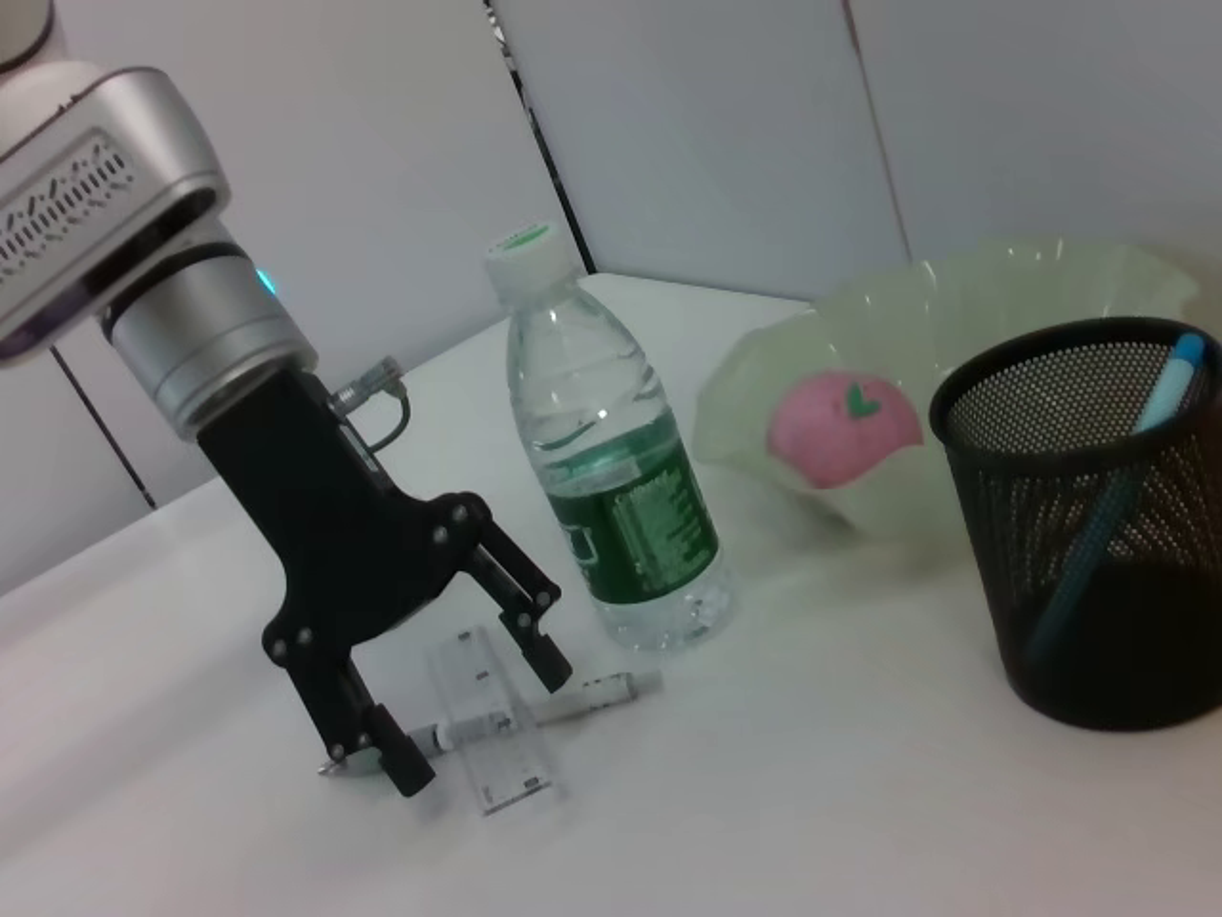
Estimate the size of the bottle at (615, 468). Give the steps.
Real size ≈ 18.1 cm
Edges: (515, 234), (690, 643)
Size in pixels = sqrt((690 - 515)^2 + (643 - 234)^2) = 445 px
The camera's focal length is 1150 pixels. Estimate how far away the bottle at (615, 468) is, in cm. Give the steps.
Distance from the camera = focal length * real size / size in pixels = 1150 * 18.1 / 445 = 46.8 cm
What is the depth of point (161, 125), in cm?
36.2
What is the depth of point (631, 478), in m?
0.44
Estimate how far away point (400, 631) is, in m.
0.58
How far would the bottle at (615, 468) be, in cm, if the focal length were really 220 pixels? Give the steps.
Distance from the camera = focal length * real size / size in pixels = 220 * 18.1 / 445 = 8.9 cm
